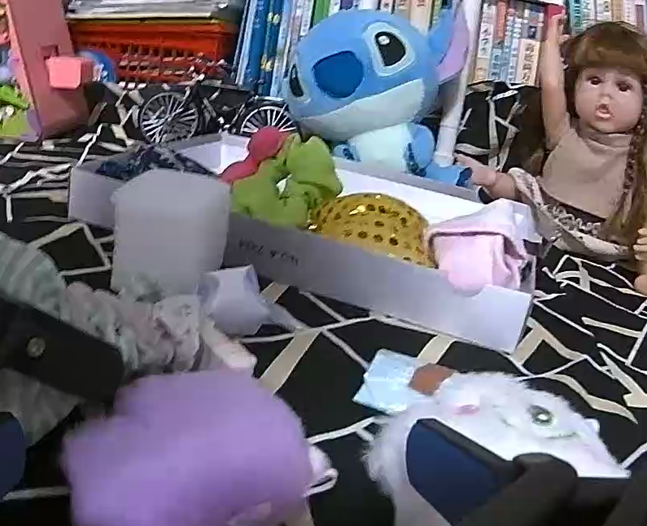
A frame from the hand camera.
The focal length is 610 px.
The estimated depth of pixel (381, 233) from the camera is 35.4 cm.
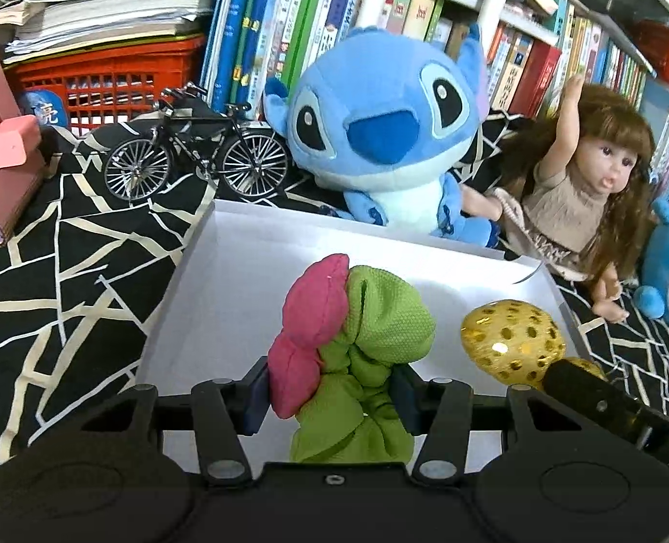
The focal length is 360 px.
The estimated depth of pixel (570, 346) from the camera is 25.0 cm.
